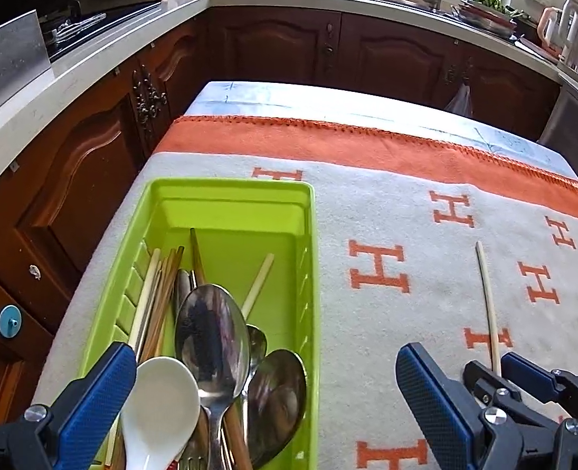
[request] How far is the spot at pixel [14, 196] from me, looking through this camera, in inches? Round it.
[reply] 9 inches
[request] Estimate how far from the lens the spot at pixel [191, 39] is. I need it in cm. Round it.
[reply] 65 centimetres
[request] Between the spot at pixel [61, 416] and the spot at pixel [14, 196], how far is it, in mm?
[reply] 298 millimetres
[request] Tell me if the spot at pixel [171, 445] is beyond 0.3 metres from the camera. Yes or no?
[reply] no
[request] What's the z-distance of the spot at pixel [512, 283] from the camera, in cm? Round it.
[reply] 24 centimetres
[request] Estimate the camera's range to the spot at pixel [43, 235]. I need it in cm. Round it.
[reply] 30 centimetres
